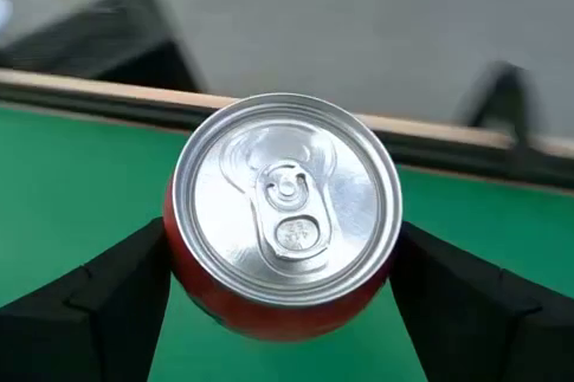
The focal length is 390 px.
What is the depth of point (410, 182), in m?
0.312
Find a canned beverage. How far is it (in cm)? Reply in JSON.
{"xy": [283, 202], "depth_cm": 8.8}
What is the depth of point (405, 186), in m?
0.312
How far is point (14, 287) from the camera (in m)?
0.344
